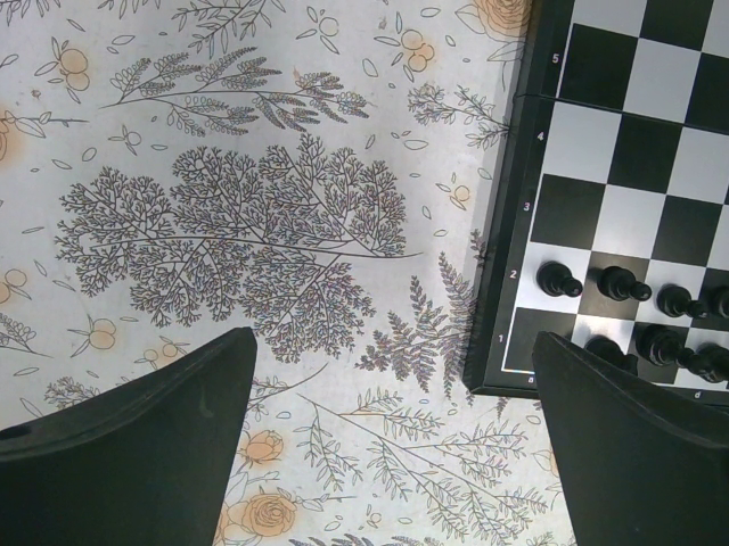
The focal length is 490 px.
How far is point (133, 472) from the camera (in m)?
0.08
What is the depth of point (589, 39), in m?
0.21
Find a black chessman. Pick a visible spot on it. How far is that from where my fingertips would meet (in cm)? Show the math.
Where the fingertips would meet: at (396, 340), depth ~ 14.9 cm
Black chessman: at (620, 287), depth ~ 22.9 cm
Ahead = object depth - fingertip depth = 22.9 - 14.9 = 8.0 cm
Right of the fingertips ~ 10.4 cm
Down from the fingertips ~ -1.5 cm
Distance = sqrt(ahead**2 + right**2 + down**2) = sqrt(8.0**2 + 10.4**2 + (-1.5)**2) = 13.2 cm
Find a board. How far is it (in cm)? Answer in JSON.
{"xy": [694, 158], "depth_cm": 22.9}
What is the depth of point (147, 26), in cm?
20.1
